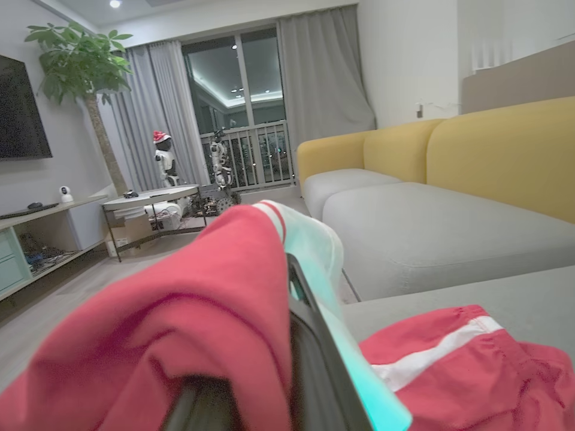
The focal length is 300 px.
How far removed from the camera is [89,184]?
269.0 cm

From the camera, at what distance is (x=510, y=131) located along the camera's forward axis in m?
1.099

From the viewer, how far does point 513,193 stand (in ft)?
3.651

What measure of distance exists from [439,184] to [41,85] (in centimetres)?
304.5

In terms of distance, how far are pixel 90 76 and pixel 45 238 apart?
152.7 cm

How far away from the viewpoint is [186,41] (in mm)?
3585

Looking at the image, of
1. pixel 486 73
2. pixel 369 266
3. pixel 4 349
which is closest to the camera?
pixel 369 266

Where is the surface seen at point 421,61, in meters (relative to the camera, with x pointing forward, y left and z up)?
(2.242, -0.981, 1.124)

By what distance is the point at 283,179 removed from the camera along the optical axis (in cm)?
405.7

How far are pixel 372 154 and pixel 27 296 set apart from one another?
2.755 m

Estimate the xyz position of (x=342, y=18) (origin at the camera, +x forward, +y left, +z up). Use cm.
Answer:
(342.0, -62.2, 223.6)

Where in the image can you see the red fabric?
(182,323)

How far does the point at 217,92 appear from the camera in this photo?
12.687 feet

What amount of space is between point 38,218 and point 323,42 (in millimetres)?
3297

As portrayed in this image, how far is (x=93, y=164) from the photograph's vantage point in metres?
2.789

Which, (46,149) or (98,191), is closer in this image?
(46,149)

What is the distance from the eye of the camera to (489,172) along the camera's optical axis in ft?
4.030

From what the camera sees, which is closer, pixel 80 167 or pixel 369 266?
pixel 369 266
